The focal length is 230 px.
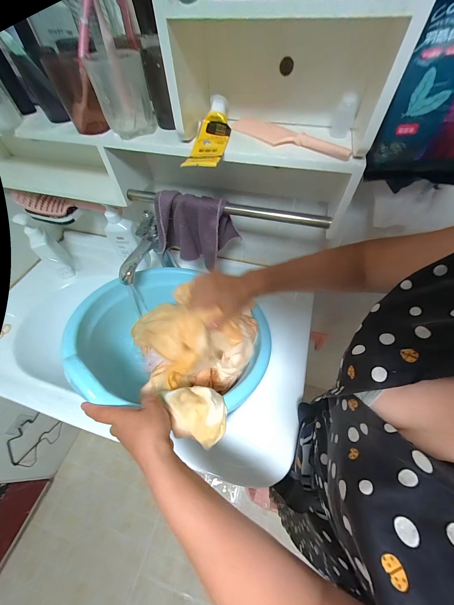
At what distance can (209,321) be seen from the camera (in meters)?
0.396

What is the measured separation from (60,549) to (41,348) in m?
0.935

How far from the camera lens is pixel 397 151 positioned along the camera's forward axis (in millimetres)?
272

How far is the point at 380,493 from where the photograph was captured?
149 millimetres

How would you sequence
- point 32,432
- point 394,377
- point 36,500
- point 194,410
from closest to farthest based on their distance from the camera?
point 394,377 < point 194,410 < point 32,432 < point 36,500

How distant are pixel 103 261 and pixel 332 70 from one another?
0.680 metres

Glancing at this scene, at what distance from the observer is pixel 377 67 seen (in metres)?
0.280

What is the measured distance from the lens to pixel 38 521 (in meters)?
0.903

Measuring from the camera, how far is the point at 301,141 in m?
0.308

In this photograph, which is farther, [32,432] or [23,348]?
[32,432]

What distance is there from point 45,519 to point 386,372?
54.51 inches

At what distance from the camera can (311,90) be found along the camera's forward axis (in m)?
0.283

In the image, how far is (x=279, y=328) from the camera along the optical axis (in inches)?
21.21

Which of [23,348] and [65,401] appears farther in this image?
[23,348]

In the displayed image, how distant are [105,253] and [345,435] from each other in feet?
2.469

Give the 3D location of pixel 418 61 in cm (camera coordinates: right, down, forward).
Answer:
(18.8, -23.6, 22.3)

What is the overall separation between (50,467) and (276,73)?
1.443 metres

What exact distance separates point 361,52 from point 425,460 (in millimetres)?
394

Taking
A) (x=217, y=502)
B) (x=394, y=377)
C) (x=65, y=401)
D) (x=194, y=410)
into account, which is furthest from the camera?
(x=65, y=401)

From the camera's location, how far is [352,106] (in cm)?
29.6

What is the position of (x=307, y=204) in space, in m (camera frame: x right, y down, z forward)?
(0.163, -0.199, 0.460)

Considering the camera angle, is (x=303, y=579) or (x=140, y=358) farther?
(x=140, y=358)

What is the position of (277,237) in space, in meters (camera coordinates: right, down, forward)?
(0.118, -0.154, 0.535)
